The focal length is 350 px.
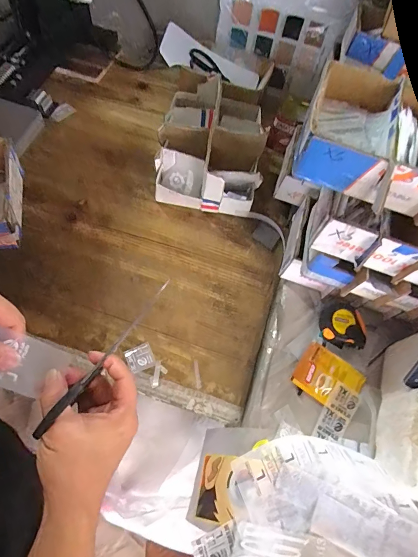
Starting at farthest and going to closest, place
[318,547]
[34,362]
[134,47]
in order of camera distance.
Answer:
[134,47] > [318,547] > [34,362]

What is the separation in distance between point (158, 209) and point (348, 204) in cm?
39.7

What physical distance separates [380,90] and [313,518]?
62.0 cm

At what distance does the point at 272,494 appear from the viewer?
1.705ft

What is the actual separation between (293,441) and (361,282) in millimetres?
266

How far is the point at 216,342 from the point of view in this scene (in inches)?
24.90

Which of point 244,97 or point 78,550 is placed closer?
point 78,550

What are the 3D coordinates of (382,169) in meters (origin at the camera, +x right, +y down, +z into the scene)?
(0.204, -0.129, 0.412)

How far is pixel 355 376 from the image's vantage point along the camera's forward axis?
23.96 inches

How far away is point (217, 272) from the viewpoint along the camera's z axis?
27.50 inches

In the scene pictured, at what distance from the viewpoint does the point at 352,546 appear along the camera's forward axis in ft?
1.67

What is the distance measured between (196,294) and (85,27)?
914mm

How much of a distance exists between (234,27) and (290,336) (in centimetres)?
74.9

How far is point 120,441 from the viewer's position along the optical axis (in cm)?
30.3

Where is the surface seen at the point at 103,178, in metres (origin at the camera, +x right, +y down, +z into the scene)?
(-0.243, -0.230, 0.803)

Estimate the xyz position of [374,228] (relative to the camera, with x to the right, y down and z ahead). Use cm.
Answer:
(22.6, -6.8, 47.8)

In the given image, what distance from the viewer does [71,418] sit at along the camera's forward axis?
293mm

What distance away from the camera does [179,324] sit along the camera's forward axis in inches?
25.28

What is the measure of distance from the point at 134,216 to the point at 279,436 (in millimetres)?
503

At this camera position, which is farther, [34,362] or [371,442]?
[371,442]

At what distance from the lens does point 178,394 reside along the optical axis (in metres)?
0.59

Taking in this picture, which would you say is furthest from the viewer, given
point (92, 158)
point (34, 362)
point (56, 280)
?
point (92, 158)

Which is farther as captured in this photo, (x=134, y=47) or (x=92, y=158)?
(x=134, y=47)
